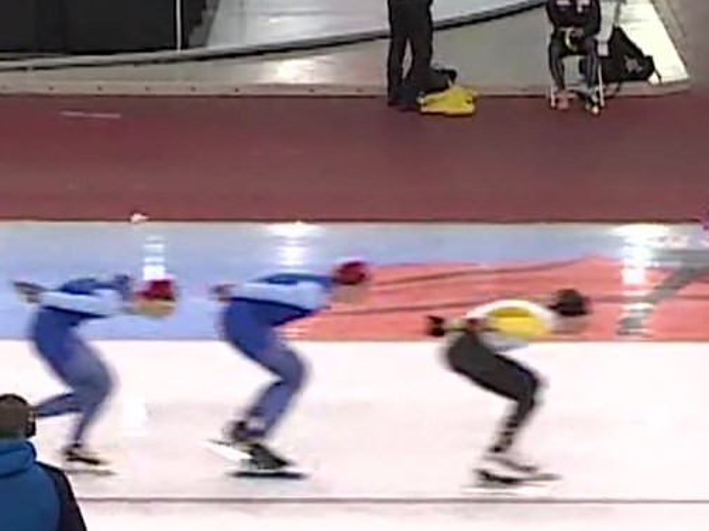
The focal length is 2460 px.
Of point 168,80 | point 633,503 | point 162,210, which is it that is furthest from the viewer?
point 168,80

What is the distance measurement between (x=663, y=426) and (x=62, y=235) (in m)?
4.40

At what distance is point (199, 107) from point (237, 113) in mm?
316

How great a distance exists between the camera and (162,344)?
11.6 meters

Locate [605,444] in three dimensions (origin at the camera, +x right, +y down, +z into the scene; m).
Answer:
(1.05, 0.75, 10.23)

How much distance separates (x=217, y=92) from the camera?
17262mm

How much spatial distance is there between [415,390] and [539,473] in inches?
48.7

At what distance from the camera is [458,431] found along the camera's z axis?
10351 millimetres

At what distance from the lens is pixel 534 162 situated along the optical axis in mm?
15481

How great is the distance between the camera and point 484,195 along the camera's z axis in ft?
48.5

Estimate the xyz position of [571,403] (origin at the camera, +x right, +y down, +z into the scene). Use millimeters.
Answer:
(950, 605, 10735)

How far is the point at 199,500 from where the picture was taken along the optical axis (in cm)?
955

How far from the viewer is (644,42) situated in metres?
19.1

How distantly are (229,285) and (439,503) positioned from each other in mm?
3137

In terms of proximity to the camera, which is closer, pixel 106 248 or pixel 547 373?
pixel 547 373

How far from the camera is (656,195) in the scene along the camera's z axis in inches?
584

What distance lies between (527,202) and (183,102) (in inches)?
135

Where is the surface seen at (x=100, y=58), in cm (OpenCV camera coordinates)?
(-181, -149, 1790)

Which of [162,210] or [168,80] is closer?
[162,210]

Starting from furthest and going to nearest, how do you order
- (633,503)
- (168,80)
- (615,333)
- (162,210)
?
(168,80)
(162,210)
(615,333)
(633,503)

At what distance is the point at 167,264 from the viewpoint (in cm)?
1305

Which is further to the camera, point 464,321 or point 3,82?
point 3,82

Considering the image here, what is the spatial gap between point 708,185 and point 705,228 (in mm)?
1210
